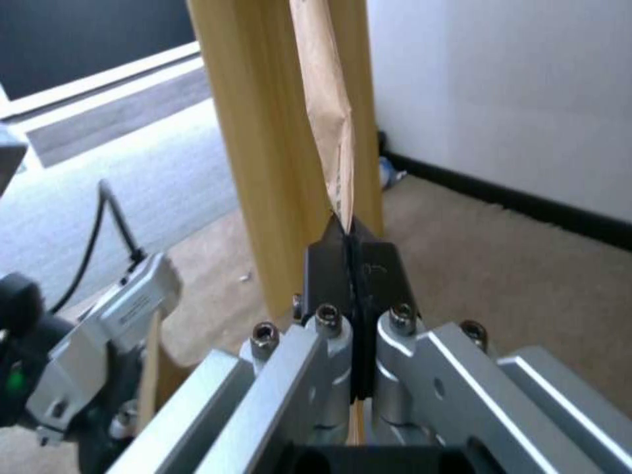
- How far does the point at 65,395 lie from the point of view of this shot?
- Approx. 28 centimetres.
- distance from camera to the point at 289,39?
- Approx. 70 centimetres.
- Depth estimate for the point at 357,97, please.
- Approx. 83 centimetres.
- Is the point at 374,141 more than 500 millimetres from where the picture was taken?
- Yes.
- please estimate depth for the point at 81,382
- Approx. 29 centimetres.
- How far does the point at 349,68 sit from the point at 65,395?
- Approx. 74 centimetres.
